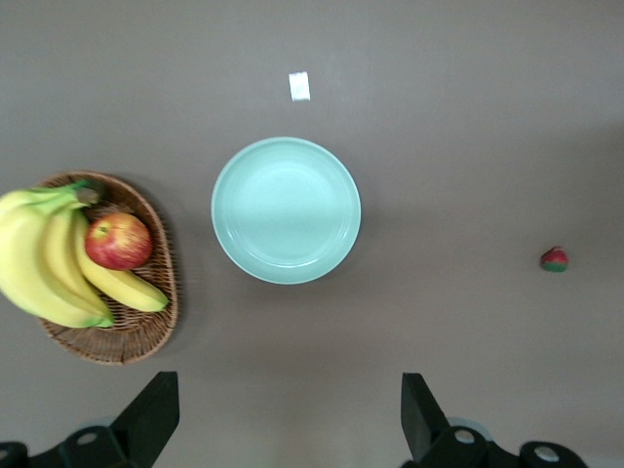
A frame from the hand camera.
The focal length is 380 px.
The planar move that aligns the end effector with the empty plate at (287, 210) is 29 millimetres to the left and 69 millimetres up.
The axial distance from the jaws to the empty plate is 366 millimetres.
